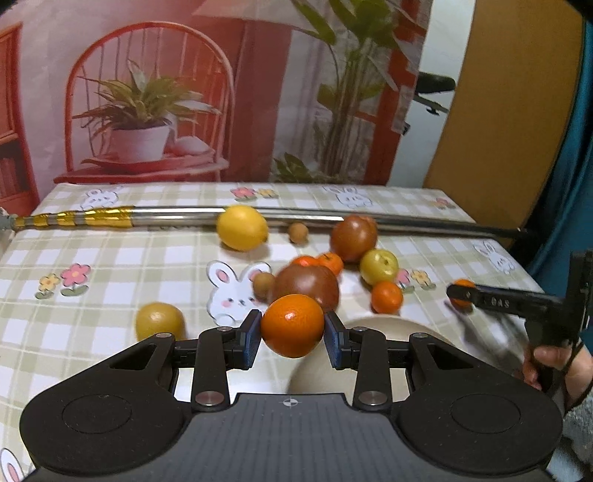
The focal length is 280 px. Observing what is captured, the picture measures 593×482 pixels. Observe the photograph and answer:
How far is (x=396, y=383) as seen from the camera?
0.711 ft

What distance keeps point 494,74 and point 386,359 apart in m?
0.725

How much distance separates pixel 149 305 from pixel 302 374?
0.446 feet

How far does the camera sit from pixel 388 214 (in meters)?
0.415

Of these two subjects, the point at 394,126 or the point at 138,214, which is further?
the point at 394,126

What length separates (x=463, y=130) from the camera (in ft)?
1.781

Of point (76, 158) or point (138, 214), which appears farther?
point (76, 158)

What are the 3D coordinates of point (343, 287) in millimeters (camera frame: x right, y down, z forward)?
(62, 45, 318)

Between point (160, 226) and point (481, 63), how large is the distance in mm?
764

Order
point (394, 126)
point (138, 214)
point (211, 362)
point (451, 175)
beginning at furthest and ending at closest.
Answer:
point (394, 126) → point (451, 175) → point (138, 214) → point (211, 362)

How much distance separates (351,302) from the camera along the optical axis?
30.0 cm

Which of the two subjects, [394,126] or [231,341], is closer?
[231,341]

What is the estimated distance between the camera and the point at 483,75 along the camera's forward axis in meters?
0.439

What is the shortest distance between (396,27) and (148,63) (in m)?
0.613

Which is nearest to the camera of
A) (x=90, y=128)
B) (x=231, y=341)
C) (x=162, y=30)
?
(x=231, y=341)

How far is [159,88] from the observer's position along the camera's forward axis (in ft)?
1.552

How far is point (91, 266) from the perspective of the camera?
0.882ft

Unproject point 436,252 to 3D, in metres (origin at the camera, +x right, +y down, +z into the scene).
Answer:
(0.238, 0.005, 0.406)

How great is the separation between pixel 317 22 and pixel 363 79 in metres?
0.195

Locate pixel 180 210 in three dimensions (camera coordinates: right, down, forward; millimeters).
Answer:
(-147, -52, 344)

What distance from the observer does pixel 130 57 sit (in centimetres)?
39.8

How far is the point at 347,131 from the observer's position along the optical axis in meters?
0.679

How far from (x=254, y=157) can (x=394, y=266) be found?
0.488 metres
